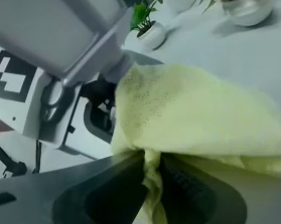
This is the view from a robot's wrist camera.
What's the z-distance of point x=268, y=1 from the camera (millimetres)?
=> 99
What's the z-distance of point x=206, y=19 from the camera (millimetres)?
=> 214
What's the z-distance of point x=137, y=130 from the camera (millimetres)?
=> 112
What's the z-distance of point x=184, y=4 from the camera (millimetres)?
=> 293
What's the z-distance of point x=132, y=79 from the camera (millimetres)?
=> 109
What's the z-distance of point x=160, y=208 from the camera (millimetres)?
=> 116
